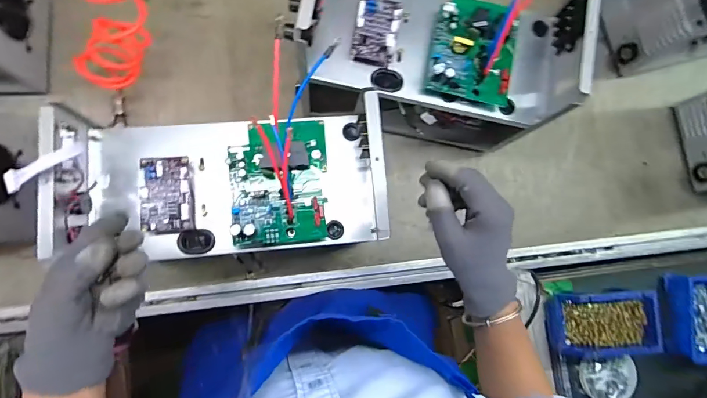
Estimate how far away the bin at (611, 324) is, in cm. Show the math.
Opposite edges: (546, 327), (660, 321)
Real size ≈ 19.5 cm
Size in pixels = √((660 − 546)² + (327 − 321)²) = 114 px
Focal length ≈ 400 px
Depth = focal length × real size / size in pixels = 400 × 19.5 / 114 = 68.4 cm
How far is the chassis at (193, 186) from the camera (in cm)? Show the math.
Opposite edges: (37, 197), (384, 166)
Real size ≈ 43.4 cm
Size in pixels = √((384 − 37)² + (197 − 166)²) = 348 px
Depth = focal length × real size / size in pixels = 400 × 43.4 / 348 = 49.9 cm
